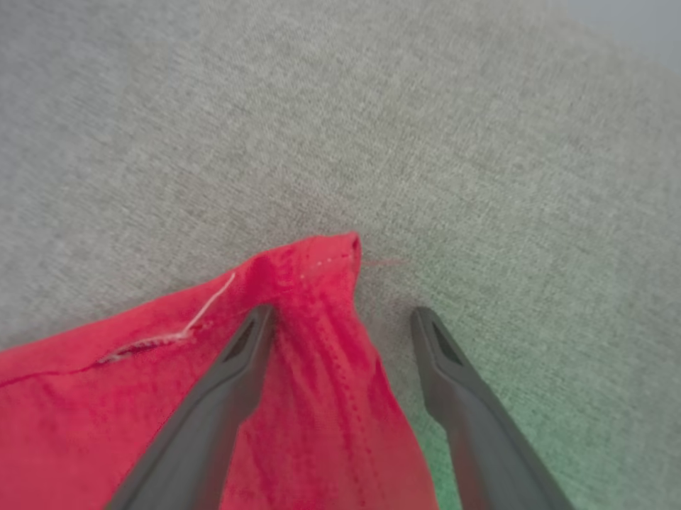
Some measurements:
### How far back from the lens is the spot at column 179, row 180?
~4.3 inches.

### What's the depth to the spot at column 661, row 486?
~3.8 inches.

### Estimate, in the real 3D scene, the distance from the spot at column 264, row 185 to the spot at column 455, row 63.
~2.9 inches.

